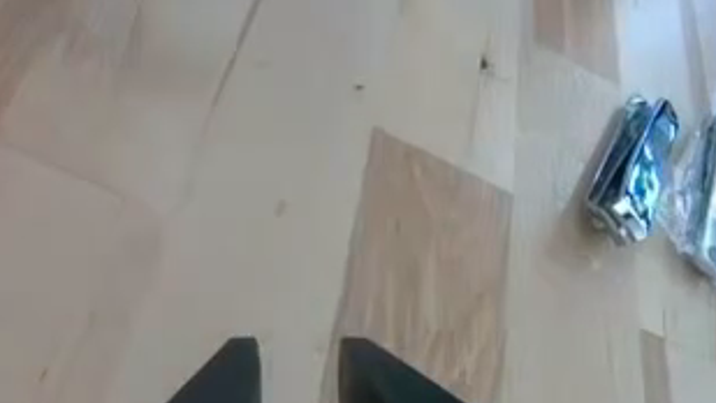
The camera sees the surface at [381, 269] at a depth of 18.8 cm.
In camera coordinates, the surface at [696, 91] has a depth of 31.1 cm.
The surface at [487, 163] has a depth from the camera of 22.9 cm.
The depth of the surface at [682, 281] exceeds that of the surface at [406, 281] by 5.3 cm.
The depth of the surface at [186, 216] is 16.8 cm.
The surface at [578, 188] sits 24.3 cm from the camera.
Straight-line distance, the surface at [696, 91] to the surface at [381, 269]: 18.4 cm.
